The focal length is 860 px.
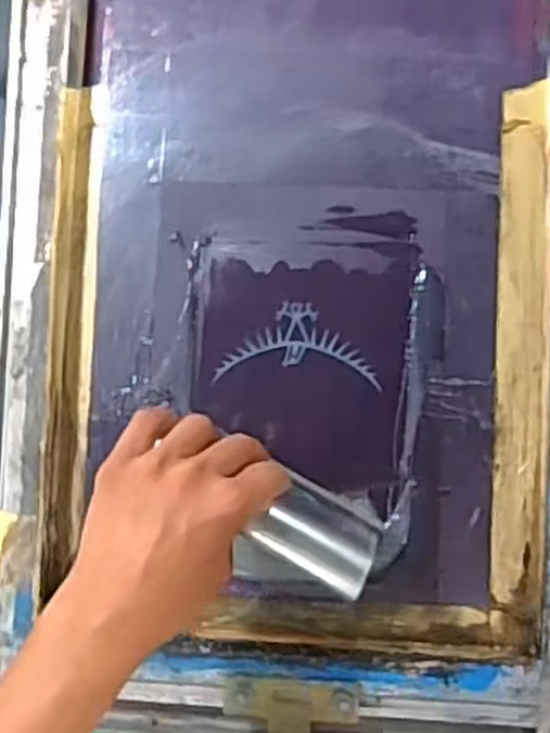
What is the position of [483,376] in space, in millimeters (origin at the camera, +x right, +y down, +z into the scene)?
(137, 6, 558)

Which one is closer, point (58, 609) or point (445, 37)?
point (58, 609)

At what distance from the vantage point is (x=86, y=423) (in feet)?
1.926

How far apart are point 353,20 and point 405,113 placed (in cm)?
7.2

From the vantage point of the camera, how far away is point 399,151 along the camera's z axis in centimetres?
56.9

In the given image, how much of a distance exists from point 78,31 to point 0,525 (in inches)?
13.17

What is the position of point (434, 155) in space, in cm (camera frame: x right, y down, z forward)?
(10.6, -14.1, 56.7)

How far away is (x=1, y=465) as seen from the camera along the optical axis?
0.566 meters

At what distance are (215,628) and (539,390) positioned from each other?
260mm

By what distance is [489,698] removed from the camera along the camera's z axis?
52.9 centimetres

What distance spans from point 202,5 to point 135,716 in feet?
1.567

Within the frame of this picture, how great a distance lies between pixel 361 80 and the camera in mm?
571

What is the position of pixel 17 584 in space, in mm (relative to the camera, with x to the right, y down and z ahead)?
(-167, 142, 565)

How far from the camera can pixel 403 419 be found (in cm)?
56.3

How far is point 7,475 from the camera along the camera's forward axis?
1.853ft

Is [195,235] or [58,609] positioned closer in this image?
[58,609]

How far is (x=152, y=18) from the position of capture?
23.14 inches

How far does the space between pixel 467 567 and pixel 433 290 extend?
0.600ft

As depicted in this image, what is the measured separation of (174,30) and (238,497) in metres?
0.338

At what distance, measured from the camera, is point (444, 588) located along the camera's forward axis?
0.558 meters
